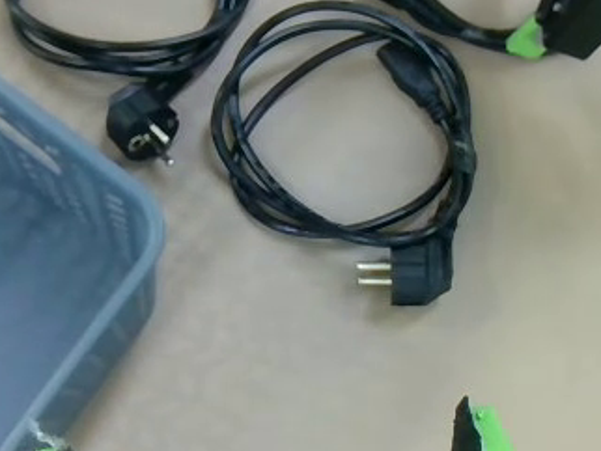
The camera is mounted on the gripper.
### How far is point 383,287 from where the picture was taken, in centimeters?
38.7

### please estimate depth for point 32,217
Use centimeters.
36.9

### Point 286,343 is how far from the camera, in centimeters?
37.0

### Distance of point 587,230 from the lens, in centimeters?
41.4

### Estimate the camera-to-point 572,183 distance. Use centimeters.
42.2

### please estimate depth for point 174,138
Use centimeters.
39.5

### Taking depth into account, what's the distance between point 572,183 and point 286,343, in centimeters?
21.5

